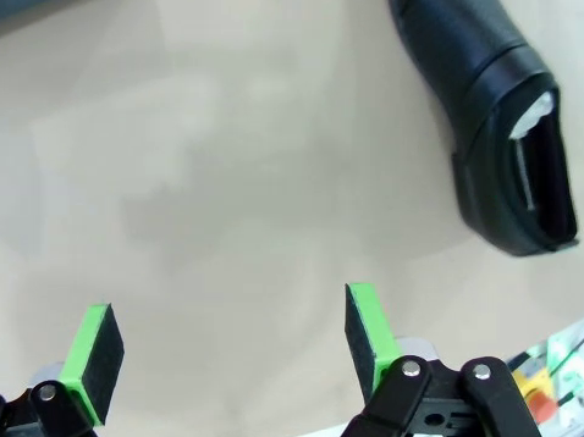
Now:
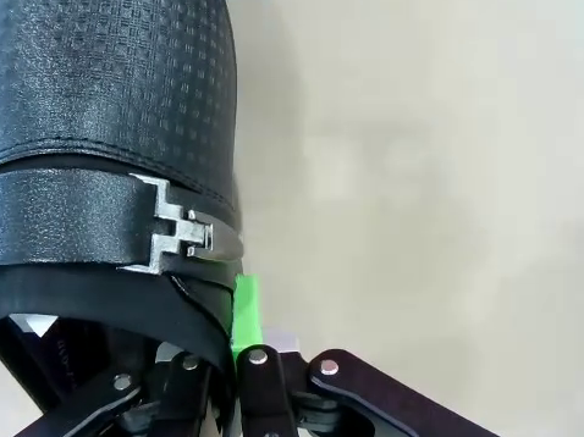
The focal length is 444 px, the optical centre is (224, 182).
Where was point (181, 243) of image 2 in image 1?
moved
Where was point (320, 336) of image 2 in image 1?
[246, 76]
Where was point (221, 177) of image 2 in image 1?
moved
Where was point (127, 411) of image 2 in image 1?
on the gripper
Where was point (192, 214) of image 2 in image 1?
moved
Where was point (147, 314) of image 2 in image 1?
on the gripper
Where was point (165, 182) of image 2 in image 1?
moved
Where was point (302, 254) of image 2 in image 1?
out of view
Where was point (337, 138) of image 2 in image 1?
out of view
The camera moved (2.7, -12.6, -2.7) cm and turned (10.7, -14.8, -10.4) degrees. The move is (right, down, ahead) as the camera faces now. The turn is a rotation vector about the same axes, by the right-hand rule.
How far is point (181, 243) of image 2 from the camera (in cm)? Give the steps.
In image 1: it moved, so can't triangulate
Depth ≈ 10.8 cm
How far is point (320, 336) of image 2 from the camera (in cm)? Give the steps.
In image 1: (246, 76)
Lens distortion: too large to triangulate
Depth ≈ 32.6 cm
